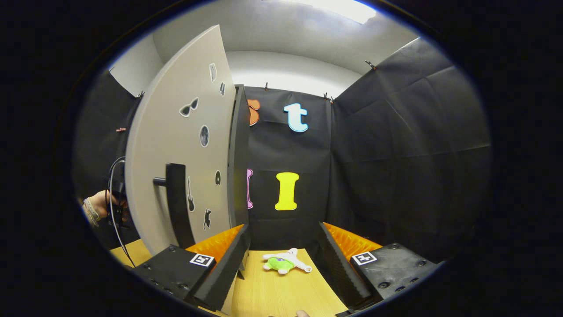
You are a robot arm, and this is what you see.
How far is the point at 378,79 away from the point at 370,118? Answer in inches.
Somewhere around 12.8 in.
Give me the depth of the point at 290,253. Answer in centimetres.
That's 68.2 cm.
